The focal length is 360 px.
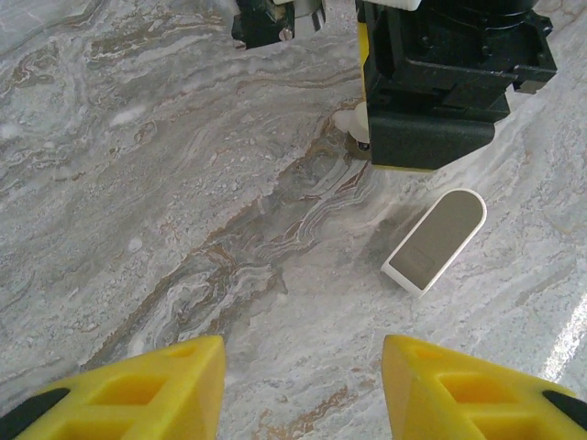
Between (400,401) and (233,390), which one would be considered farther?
(233,390)

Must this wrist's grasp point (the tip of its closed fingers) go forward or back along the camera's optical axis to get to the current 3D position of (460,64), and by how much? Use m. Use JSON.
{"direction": "forward", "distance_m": 0.031}

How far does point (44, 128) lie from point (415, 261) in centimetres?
31.8

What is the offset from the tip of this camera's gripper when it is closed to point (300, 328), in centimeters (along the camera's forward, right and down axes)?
(13.3, 0.0, 3.3)

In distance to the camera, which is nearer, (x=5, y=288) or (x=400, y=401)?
(x=400, y=401)

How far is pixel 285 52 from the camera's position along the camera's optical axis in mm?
298

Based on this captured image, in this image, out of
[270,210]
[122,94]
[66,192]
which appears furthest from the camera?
[122,94]

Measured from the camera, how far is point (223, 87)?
0.966 feet

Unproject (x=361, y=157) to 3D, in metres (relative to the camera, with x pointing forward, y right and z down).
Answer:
(0.258, 0.046, -0.045)

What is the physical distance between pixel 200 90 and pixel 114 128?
78mm

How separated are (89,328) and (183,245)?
8.4cm

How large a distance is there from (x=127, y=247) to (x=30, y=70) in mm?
214

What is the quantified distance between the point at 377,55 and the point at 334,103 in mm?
139

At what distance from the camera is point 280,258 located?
242 millimetres

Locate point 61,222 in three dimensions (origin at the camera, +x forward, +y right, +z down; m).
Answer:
(0.273, -0.181, 0.001)

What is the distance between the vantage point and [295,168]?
0.262 metres

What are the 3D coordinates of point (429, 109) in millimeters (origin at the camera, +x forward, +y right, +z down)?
(153, 56, -47)

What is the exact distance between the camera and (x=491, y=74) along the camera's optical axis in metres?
0.126

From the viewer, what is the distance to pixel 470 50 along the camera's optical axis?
0.126 meters

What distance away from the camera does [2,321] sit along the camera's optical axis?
0.253m

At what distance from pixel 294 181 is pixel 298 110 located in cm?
6.1

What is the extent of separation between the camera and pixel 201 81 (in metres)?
0.300

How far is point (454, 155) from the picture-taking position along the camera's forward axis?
17.6 cm

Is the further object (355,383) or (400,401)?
(355,383)

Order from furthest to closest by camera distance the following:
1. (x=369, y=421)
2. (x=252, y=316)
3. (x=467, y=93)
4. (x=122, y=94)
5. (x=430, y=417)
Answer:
(x=122, y=94) → (x=252, y=316) → (x=369, y=421) → (x=467, y=93) → (x=430, y=417)

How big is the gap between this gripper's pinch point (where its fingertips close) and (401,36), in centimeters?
10.9

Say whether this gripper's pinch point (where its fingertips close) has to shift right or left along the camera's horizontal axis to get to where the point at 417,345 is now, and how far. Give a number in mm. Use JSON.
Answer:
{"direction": "right", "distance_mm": 26}
